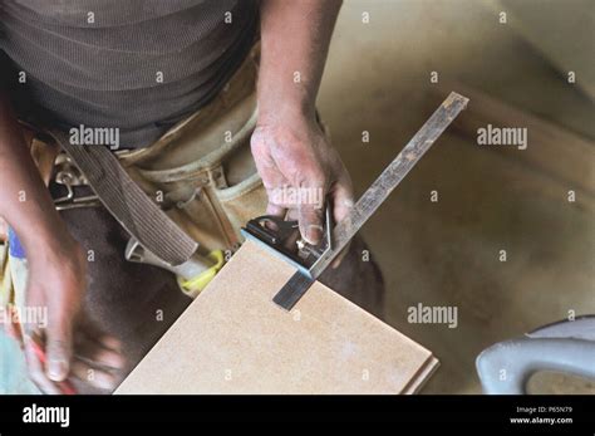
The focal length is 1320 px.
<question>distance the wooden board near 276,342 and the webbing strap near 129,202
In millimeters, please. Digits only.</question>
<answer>271</answer>
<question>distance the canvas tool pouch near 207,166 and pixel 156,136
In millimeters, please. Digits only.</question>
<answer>77</answer>
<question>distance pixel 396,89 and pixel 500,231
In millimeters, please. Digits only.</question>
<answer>240</answer>
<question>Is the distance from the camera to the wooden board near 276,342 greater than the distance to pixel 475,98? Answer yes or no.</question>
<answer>no</answer>
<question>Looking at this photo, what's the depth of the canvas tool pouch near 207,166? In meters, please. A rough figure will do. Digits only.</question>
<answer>1.66</answer>
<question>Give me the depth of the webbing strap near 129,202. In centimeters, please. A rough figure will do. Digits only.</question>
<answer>163</answer>
